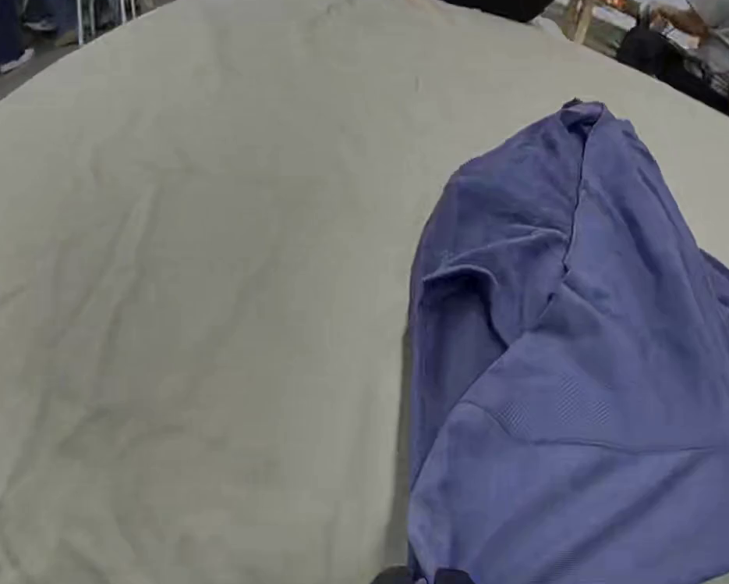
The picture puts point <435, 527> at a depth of 0.132 m.
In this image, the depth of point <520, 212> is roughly 0.256 m.
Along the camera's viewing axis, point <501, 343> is 0.196 m out.
